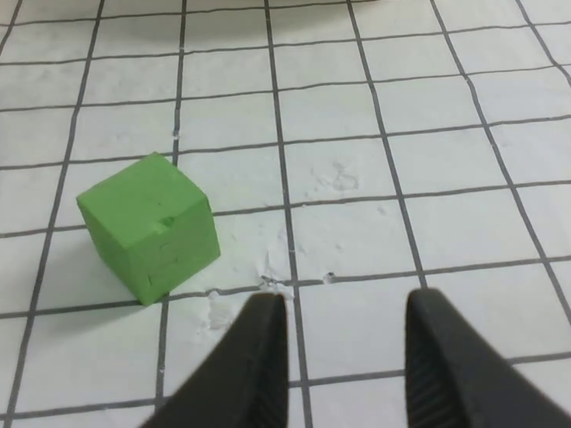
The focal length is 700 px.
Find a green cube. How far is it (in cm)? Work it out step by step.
Pixel: (144, 208)
Endpoints: (117, 173), (188, 278)
Apparent span = sqrt((188 - 117)^2 + (278 - 173)^2) = 127 px
Real span: about 4.6 cm
Depth = focal length * real span / apparent span = 700 * 4.6 / 127 = 25.4 cm
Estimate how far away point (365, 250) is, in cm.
27.1
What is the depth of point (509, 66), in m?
0.355
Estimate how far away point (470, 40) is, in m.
0.372
